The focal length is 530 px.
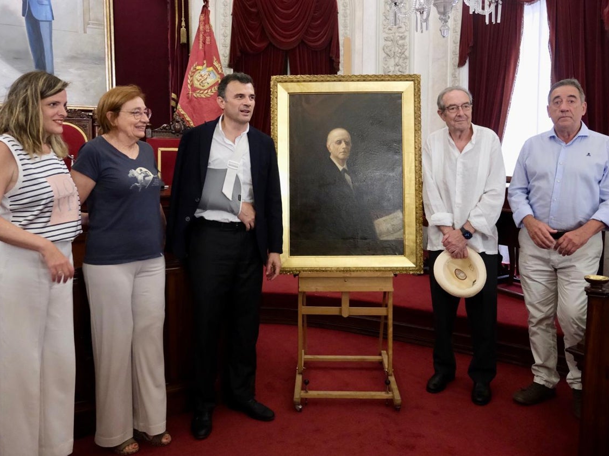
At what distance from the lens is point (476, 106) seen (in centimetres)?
568

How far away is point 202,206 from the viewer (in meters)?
2.57

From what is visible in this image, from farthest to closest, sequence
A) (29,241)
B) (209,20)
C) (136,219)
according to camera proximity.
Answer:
(209,20), (136,219), (29,241)

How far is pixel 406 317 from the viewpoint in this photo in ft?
13.6

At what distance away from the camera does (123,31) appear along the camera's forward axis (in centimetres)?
578

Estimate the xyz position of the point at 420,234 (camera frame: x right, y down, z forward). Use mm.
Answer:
(636, 34, 2937)

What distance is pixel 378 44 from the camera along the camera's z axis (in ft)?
20.1

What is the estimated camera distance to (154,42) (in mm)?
5966

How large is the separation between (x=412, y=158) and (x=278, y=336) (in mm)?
1974

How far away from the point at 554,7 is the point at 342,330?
11.7 ft

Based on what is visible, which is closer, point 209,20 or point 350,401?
point 350,401

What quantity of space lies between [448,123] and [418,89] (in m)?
0.25

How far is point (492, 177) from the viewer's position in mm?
2930

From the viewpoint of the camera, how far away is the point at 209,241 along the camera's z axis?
2.58 meters

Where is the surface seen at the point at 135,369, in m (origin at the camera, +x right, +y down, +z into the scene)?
(-0.78, 0.66, 2.47)

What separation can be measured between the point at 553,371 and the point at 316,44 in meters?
4.49

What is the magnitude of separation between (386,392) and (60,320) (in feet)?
5.80

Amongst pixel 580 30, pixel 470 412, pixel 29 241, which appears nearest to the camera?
pixel 29 241

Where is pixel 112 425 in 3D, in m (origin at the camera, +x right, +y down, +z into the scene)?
(-0.86, 0.89, 2.40)

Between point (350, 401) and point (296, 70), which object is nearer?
point (350, 401)

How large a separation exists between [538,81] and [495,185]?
3007 millimetres

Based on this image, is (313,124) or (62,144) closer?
(62,144)

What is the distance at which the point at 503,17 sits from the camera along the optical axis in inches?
212
